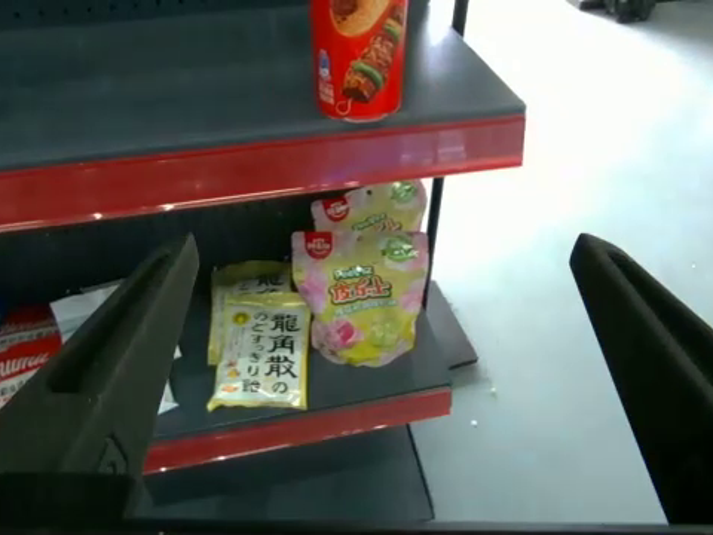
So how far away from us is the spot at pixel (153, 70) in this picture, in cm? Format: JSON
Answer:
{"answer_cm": 43.3}
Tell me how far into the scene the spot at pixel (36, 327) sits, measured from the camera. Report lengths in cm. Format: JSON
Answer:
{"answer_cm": 72.2}
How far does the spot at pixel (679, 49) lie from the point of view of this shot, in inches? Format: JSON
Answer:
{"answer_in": 98.9}
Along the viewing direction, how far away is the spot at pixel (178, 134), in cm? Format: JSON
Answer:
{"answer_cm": 34.2}
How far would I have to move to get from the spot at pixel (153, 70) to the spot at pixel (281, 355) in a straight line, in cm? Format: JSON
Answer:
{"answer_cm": 40.0}
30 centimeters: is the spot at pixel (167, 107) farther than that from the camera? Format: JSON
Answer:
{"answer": true}
